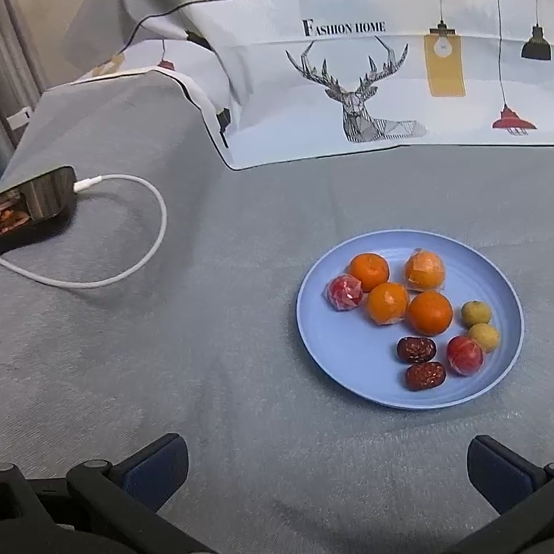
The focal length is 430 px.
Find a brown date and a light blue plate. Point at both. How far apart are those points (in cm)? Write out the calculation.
Brown date: at (422, 375), depth: about 33.5 cm
Light blue plate: at (348, 346), depth: about 36.9 cm
Difference in the image plane: about 6.2 cm
Depth difference = 36.9 - 33.5 = 3.4 cm
Total distance = sqrt(difference in the image plane^2 + depth difference^2) = sqrt(6.2^2 + 3.4^2) = 7.1 cm
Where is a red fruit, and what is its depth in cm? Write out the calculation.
Position in the image: (463, 353)
Opposite edges: (450, 340), (478, 369)
Size in pixels = sqrt((478 - 450)^2 + (369 - 340)^2) = 40 px
Physical size: about 3.3 cm
Distance = focal length * physical size / size in pixels = 430 * 3.3 / 40 = 35.5 cm
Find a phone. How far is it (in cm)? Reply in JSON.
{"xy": [26, 213], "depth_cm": 24.5}
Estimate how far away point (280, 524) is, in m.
0.286
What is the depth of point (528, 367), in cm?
35.0
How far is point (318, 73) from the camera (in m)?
0.575
